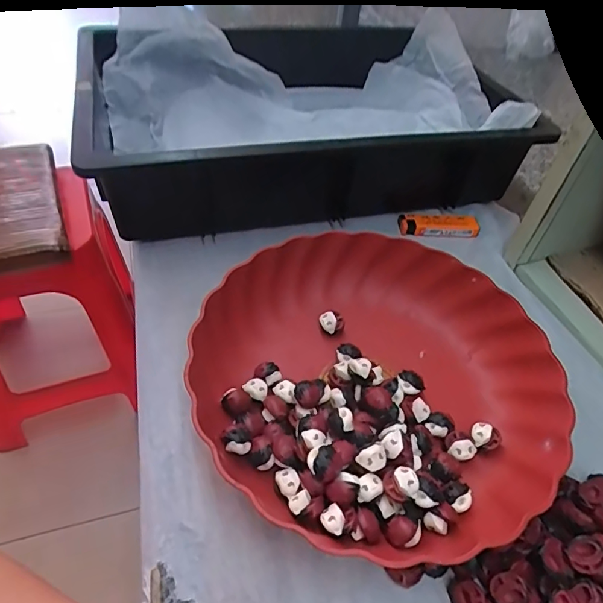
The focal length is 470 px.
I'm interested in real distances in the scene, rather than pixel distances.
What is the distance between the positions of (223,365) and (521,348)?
219 mm

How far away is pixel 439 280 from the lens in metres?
0.397

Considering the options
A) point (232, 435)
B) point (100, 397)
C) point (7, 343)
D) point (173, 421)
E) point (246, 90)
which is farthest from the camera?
point (7, 343)

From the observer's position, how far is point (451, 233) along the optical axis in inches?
19.06

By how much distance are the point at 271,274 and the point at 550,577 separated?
0.268 metres

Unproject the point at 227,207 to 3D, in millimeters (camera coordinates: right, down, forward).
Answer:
(-68, -87, 431)

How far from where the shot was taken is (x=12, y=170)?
3.166 feet

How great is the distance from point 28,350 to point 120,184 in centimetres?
129.7

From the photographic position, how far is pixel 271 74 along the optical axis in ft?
2.042

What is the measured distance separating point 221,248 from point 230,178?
7.2 cm

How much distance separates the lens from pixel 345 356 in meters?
0.352

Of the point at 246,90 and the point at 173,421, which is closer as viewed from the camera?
the point at 173,421

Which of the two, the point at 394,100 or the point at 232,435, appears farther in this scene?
the point at 394,100

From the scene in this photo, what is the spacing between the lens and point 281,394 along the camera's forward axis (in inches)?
12.74

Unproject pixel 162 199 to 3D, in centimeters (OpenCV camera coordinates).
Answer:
(-11.9, -8.8, 40.4)

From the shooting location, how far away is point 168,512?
280mm

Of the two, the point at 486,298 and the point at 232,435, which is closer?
the point at 232,435

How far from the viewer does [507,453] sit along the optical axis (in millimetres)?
314

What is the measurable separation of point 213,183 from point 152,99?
26.9 centimetres

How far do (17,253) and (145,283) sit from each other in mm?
499

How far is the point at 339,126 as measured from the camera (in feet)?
1.853

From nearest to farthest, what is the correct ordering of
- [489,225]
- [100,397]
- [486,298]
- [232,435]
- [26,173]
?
1. [232,435]
2. [486,298]
3. [489,225]
4. [26,173]
5. [100,397]

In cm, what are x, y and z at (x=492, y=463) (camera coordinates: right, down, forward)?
(12.7, 10.8, 31.2)
